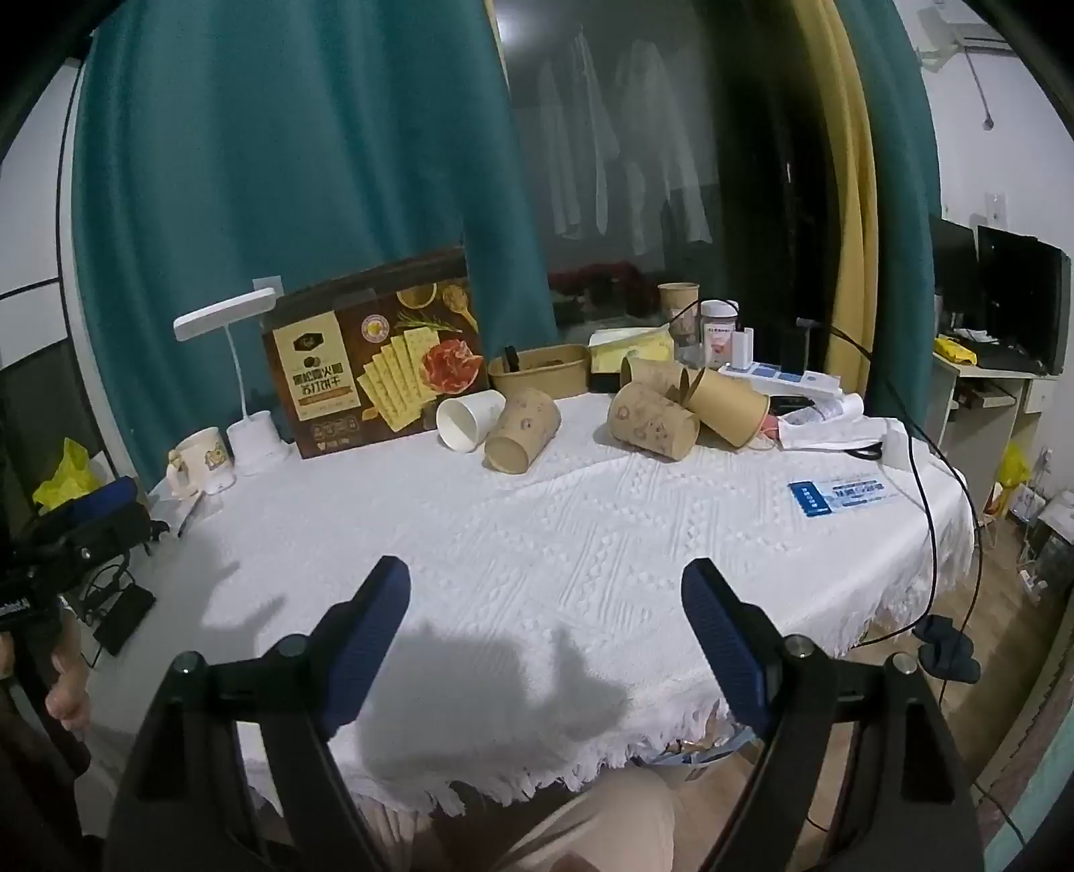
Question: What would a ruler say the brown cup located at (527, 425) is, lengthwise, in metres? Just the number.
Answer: 0.104

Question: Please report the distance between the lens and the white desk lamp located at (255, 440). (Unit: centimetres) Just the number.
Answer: 58.0

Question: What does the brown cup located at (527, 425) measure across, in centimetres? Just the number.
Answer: 6.1

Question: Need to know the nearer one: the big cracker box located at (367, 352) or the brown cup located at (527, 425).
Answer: brown cup

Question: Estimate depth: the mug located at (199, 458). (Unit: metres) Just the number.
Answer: 0.515

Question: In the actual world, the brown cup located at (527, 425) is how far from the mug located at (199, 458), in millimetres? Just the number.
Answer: 569

